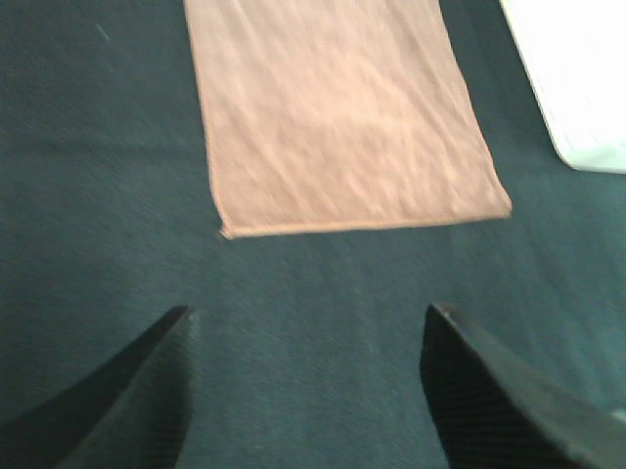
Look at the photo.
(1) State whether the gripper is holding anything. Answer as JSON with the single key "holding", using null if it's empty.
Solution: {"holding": null}
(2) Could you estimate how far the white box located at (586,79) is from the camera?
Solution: approx. 0.620 metres
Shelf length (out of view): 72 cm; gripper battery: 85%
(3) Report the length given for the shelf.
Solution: The shelf's length is given as 72 cm.
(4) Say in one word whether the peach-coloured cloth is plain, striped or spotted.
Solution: Plain
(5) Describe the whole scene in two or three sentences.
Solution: A peach-coloured cloth lies flat on a dark surface, reaching up past the top edge of the photo. Part of a white object with a rounded corner shows at the top right. Two dark, blurry gripper fingers come in from the bottom left and bottom right.
